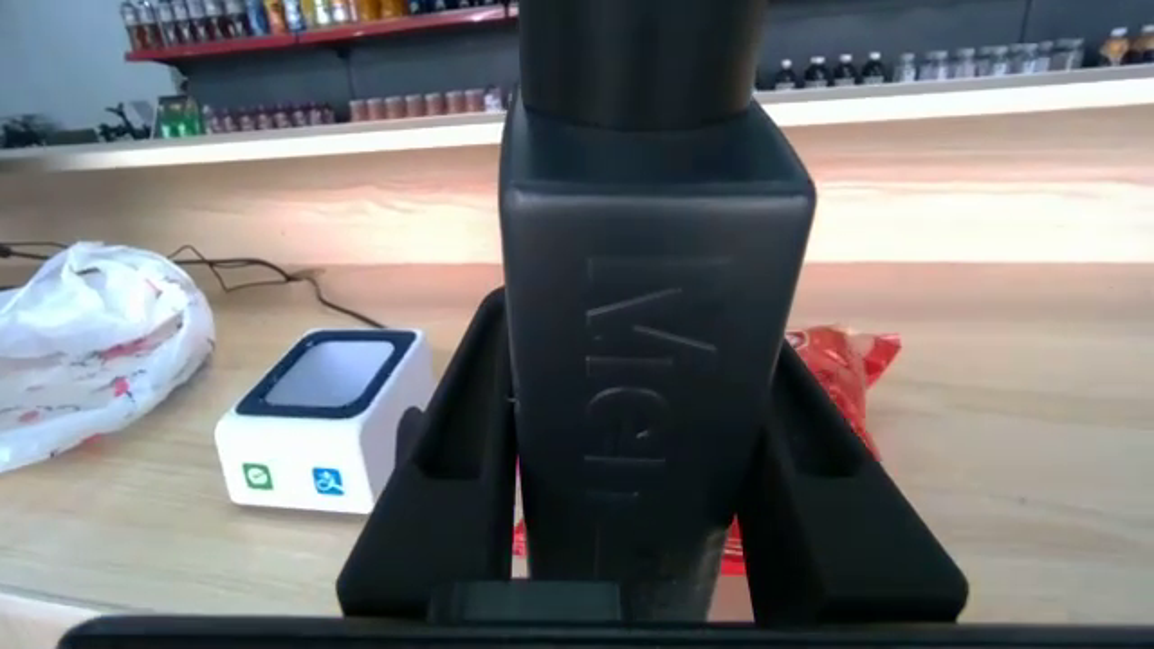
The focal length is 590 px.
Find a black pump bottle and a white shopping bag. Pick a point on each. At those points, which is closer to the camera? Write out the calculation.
Black pump bottle: at (659, 188), depth ≈ 6.3 cm
White shopping bag: at (105, 323), depth ≈ 57.6 cm
Depths: 6.3 < 57.6
Closer: black pump bottle
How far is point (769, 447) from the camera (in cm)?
8.7
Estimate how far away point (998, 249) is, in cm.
56.0
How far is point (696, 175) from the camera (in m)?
0.064
